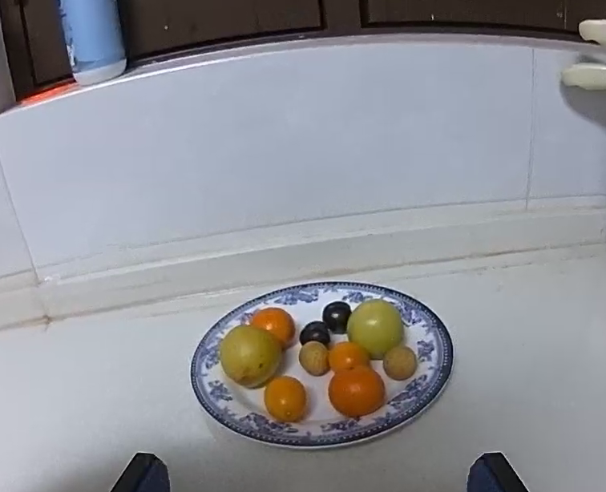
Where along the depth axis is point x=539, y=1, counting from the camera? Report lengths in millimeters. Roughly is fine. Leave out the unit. 499
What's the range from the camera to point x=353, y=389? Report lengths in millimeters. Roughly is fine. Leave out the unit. 332
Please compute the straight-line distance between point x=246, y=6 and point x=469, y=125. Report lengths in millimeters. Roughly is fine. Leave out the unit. 270
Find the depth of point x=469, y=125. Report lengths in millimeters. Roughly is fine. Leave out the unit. 499
